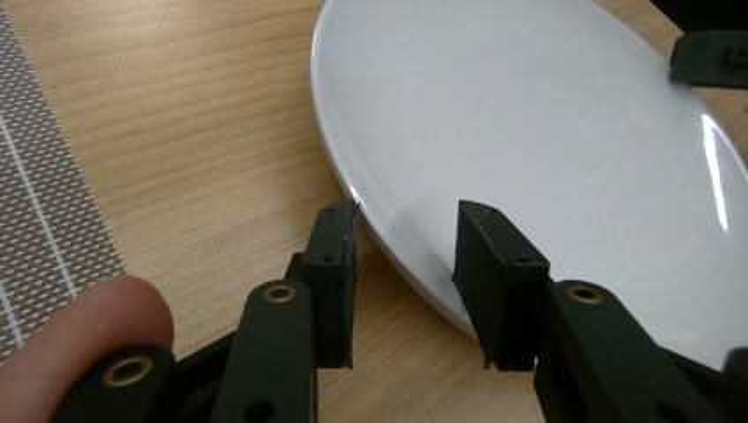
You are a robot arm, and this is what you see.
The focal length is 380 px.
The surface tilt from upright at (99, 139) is 90°.
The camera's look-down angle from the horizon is 55°.
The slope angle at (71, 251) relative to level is 1°.
